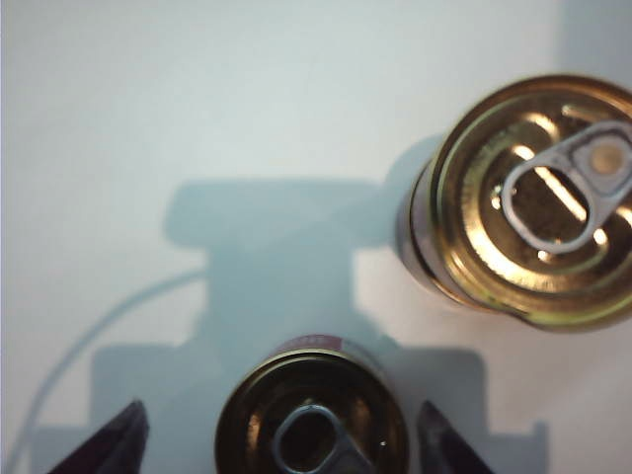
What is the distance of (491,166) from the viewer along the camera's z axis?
0.095 m

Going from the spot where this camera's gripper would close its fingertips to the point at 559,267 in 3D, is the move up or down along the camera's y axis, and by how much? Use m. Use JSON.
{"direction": "up", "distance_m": 0.032}

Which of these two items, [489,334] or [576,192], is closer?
[576,192]

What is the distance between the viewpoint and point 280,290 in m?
0.163

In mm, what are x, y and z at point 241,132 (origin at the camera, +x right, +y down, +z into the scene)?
(-31, -40, 168)

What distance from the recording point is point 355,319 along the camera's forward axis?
16.1cm

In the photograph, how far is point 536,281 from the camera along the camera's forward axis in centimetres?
9.1

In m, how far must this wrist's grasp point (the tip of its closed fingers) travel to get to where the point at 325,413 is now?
0.031

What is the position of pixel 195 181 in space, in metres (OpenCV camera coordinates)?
(-0.048, -0.021, 0.168)

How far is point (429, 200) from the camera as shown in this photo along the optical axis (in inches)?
3.73

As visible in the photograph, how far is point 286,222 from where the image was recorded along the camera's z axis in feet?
0.541

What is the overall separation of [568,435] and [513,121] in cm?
11.8

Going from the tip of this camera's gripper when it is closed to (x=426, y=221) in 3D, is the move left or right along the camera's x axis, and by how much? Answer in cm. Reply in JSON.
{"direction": "right", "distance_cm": 3.1}

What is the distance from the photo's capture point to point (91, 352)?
0.539 ft

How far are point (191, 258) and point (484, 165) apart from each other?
0.111m

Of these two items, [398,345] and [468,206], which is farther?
[398,345]

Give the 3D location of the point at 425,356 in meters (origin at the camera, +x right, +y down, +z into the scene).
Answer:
(0.036, 0.042, 0.159)

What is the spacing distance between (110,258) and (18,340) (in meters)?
0.045

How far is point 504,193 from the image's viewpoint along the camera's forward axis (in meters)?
0.093

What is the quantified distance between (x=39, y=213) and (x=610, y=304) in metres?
0.184

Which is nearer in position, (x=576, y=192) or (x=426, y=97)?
(x=576, y=192)

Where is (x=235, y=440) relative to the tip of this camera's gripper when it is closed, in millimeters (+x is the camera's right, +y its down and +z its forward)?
(-15, 17, 26)

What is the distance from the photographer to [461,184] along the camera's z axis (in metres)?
0.094

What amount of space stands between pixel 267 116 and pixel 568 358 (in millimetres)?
138

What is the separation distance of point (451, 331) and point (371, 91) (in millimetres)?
92
